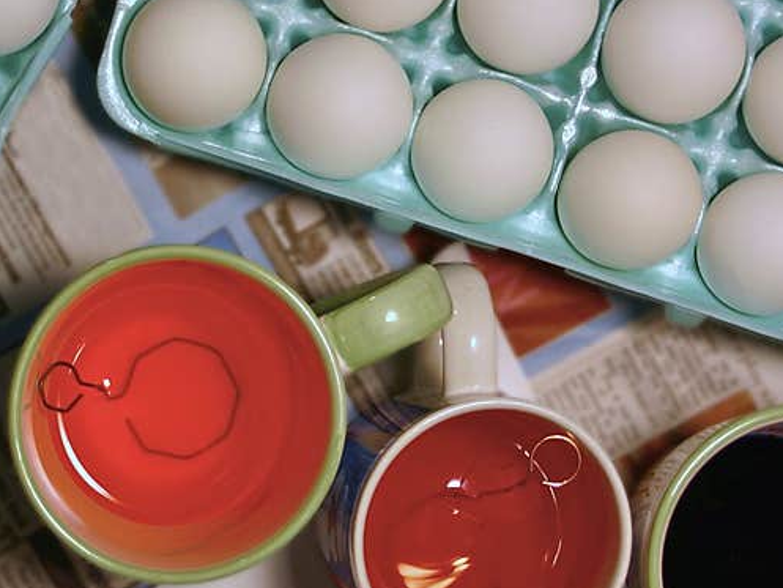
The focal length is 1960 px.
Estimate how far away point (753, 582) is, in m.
0.564
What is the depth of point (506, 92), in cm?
56.0
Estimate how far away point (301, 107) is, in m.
0.551
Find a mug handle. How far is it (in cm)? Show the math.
Location: (459, 346)
Edge pixels: (440, 405), (476, 270)
Apparent size = √((476 - 440)² + (405 - 270)²) = 140 px
Real size ≈ 3.9 cm
Depth = focal length × real size / apparent size = 1960 × 3.9 / 140 = 54.6 cm
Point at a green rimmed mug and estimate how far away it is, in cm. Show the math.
Location: (196, 404)
Edge pixels: (25, 486), (445, 287)
Apparent size = √((445 - 25)² + (486 - 287)²) = 465 px
Real size ≈ 13.3 cm
Depth = focal length × real size / apparent size = 1960 × 13.3 / 465 = 56.1 cm
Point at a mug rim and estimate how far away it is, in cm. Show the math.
Location: (292, 519)
Edge pixels: (33, 323), (320, 503)
Apparent size = √((320 - 33)² + (503 - 323)²) = 339 px
Real size ≈ 9.0 cm
Depth = focal length × real size / apparent size = 1960 × 9.0 / 339 = 52.0 cm
